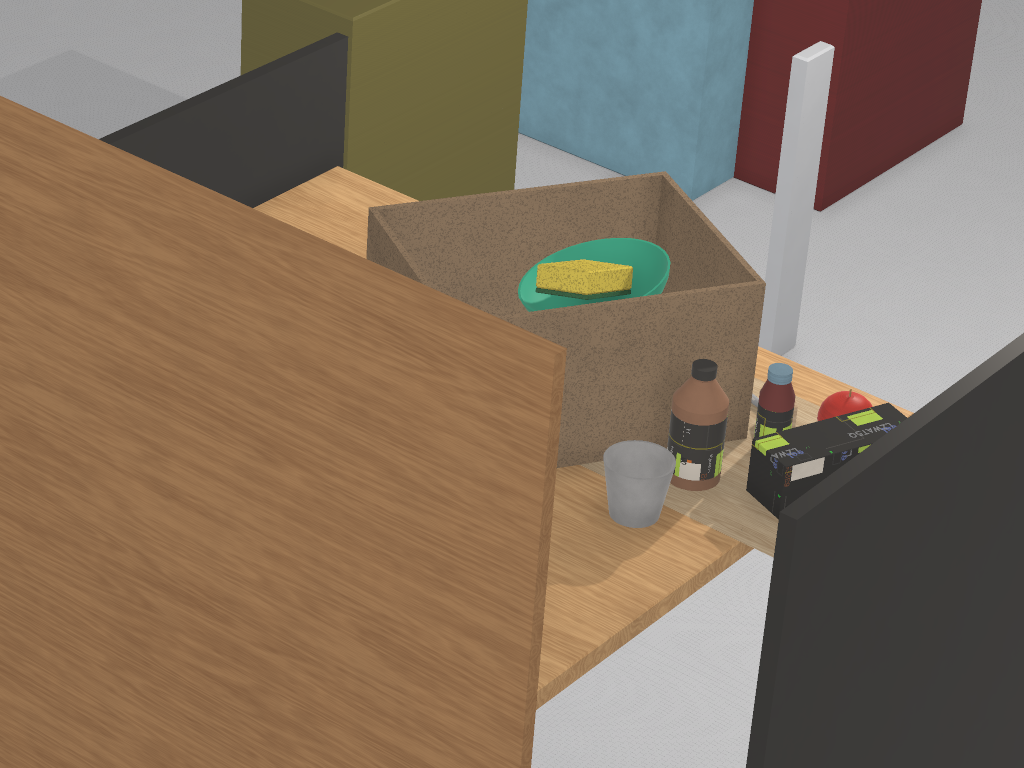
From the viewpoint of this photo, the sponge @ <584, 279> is 3.61m away.
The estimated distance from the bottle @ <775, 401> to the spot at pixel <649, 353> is 0.17m.
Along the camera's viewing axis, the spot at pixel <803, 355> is 5.35m out.
